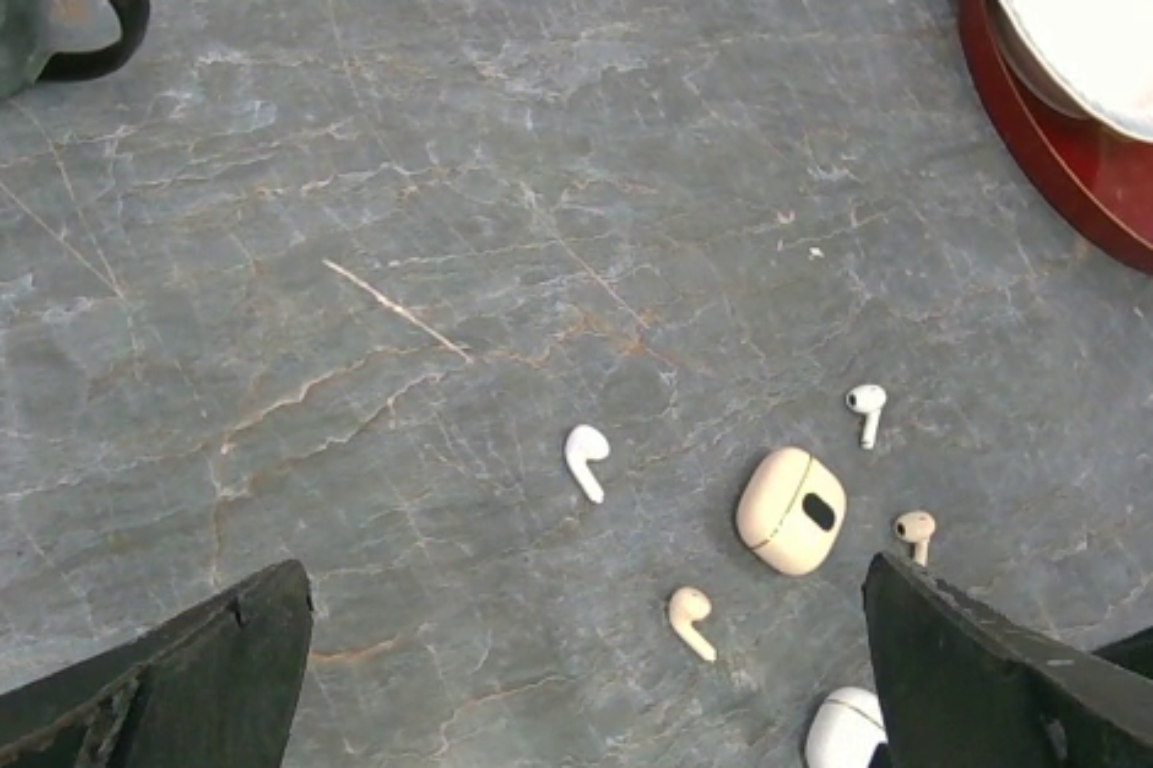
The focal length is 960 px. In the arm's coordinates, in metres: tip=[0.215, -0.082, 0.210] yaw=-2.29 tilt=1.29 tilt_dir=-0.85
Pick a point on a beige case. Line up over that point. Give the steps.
Beige case: at (793, 501)
Where the gripper would land: (334, 720)
Offset right in the picture ≈ 0.179 m
Offset up in the picture ≈ 0.097 m
Picture right, in the arm's axes = (cos(yaw), sin(yaw)) = (cos(-2.29), sin(-2.29)) = (-0.659, -0.752)
Picture up, in the arm's axes = (-sin(yaw), cos(yaw)) = (0.752, -0.659)
Move = offset right × picture right + offset up × picture up = 0.179 × (-0.659, -0.752) + 0.097 × (0.752, -0.659) = (-0.045, -0.199) m
Target = tip + move = (0.215, -0.082) + (-0.045, -0.199) = (0.170, -0.281) m
Distance to move = √((-0.045)² + (-0.199)²) = 0.204 m
Already lined up (within 0.02 m)? 0.204 ≥ 0.02, so no
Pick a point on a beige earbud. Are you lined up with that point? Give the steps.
Beige earbud: at (913, 526)
Where the gripper would land: (334, 720)
Offset right in the picture ≈ 0.260 m
Offset up in the picture ≈ 0.101 m
Picture right, in the arm's axes = (cos(yaw), sin(yaw)) = (cos(-2.29), sin(-2.29)) = (-0.659, -0.752)
Picture up, in the arm's axes = (-sin(yaw), cos(yaw)) = (0.752, -0.659)
Move = offset right × picture right + offset up × picture up = 0.260 × (-0.659, -0.752) + 0.101 × (0.752, -0.659) = (-0.095, -0.262) m
Target = tip + move = (0.215, -0.082) + (-0.095, -0.262) = (0.120, -0.344) m
Distance to move = √((-0.095)² + (-0.262)²) = 0.279 m
Lined up (within 0.02 m)? 0.279 ≥ 0.02, so no
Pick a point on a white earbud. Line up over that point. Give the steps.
White earbud: at (587, 442)
Where the gripper would land: (334, 720)
Offset right in the picture ≈ 0.088 m
Offset up in the picture ≈ 0.113 m
Picture right, in the arm's axes = (cos(yaw), sin(yaw)) = (cos(-2.29), sin(-2.29)) = (-0.659, -0.752)
Picture up, in the arm's axes = (-sin(yaw), cos(yaw)) = (0.752, -0.659)
Move = offset right × picture right + offset up × picture up = 0.088 × (-0.659, -0.752) + 0.113 × (0.752, -0.659) = (0.027, -0.141) m
Target = tip + move = (0.215, -0.082) + (0.027, -0.141) = (0.242, -0.223) m
Distance to move = √(0.027² + (-0.141)²) = 0.144 m
Already lined up (within 0.02 m)? 0.144 ≥ 0.02, so no
